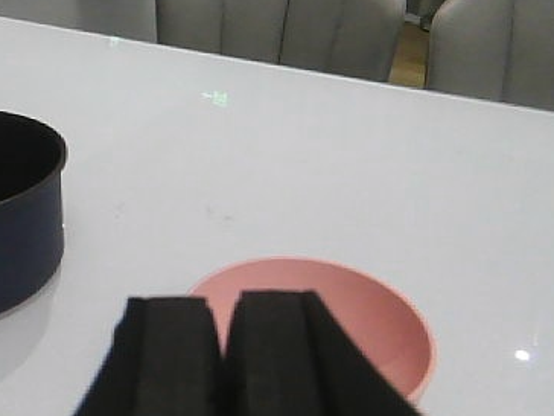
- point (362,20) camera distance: 1307mm.
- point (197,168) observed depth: 689mm.
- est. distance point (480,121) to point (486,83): 453mm.
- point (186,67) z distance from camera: 945mm.
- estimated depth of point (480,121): 845mm.
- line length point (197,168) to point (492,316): 291mm.
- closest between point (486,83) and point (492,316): Point (492,316).
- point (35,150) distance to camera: 546mm.
